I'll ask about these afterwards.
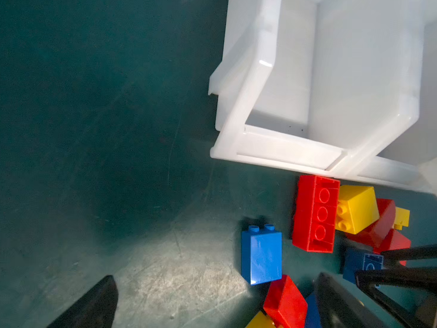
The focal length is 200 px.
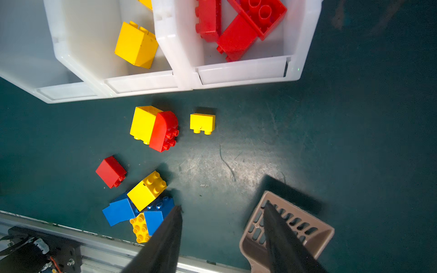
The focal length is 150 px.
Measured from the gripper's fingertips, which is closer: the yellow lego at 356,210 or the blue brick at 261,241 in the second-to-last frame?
the blue brick

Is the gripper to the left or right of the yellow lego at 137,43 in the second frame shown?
right

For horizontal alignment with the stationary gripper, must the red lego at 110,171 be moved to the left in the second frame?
no

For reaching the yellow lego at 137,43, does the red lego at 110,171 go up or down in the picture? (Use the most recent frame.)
up

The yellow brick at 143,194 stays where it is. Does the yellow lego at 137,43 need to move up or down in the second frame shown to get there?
down

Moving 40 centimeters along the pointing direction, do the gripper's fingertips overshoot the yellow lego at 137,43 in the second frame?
yes

